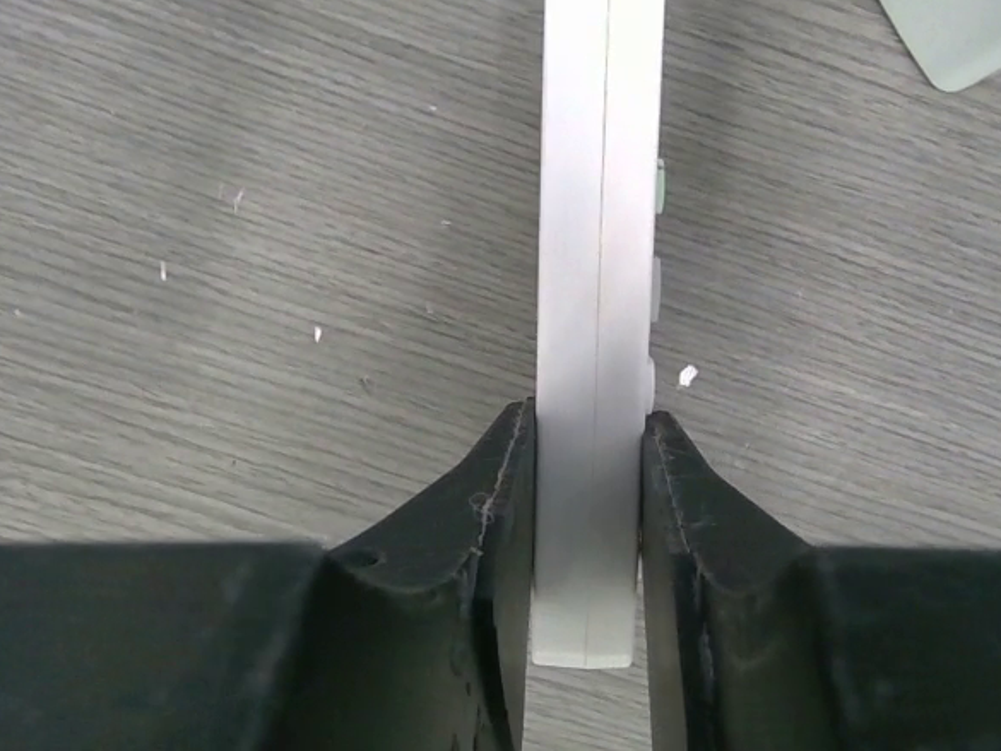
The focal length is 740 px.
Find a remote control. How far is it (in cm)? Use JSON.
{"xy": [601, 187], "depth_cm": 12.0}
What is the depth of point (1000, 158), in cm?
15.7
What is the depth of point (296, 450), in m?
0.164
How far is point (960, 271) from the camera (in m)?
0.161
